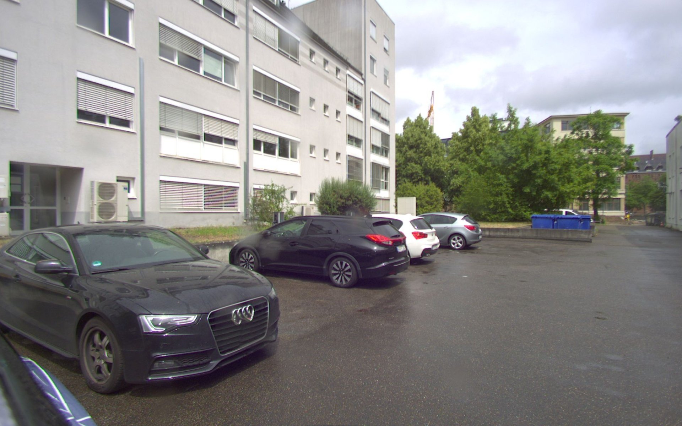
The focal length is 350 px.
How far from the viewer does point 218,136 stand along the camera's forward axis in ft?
54.6

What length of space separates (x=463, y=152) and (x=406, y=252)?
39486mm

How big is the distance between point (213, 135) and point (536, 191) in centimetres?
2183

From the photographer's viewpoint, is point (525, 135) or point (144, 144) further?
point (525, 135)

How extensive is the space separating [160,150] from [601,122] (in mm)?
52559

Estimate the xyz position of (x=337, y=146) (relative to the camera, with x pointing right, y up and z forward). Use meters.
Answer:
(0.16, 4.67, 26.15)

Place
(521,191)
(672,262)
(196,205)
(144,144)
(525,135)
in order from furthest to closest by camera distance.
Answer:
(521,191), (525,135), (196,205), (144,144), (672,262)

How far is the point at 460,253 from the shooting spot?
13860 mm

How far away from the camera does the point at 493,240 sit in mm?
18172

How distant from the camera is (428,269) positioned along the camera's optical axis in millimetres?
9655

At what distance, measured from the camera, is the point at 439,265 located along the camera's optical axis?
10370mm

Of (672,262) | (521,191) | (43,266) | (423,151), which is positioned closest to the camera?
(43,266)

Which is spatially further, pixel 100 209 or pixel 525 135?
pixel 525 135

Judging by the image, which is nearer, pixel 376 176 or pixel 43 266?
pixel 43 266

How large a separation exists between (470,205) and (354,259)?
23.1 metres

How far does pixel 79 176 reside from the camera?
1183cm

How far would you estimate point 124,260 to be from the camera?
492 cm

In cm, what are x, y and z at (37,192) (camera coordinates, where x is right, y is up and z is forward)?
(-1151, 70, 1367)

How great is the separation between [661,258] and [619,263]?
1737mm

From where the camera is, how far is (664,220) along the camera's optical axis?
37459mm

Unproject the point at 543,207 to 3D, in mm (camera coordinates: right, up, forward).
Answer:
(15385, 311, 26274)

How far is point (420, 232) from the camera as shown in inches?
395

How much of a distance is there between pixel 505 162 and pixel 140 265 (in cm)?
2655
